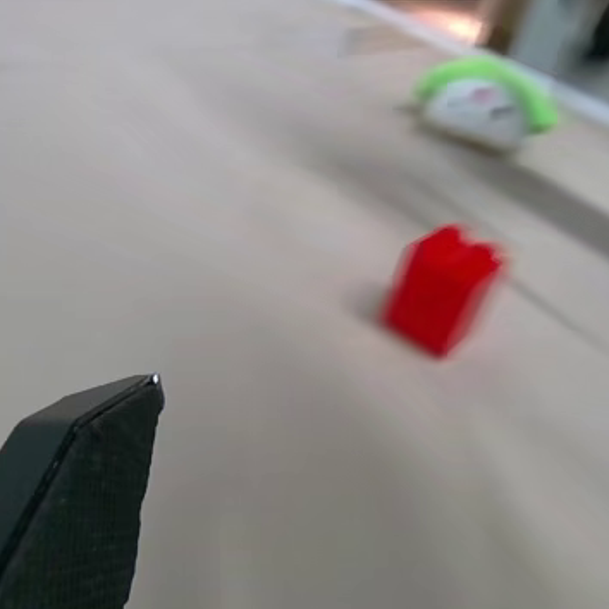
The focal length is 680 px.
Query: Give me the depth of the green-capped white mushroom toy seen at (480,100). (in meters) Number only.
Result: 0.443
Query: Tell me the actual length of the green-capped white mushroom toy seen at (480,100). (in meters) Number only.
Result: 0.097
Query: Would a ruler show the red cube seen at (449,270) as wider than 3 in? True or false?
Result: false
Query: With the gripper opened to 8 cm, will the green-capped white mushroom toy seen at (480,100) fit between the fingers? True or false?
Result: true
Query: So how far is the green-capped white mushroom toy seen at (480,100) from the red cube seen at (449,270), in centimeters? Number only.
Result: 24.3
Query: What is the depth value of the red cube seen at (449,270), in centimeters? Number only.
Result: 24.9
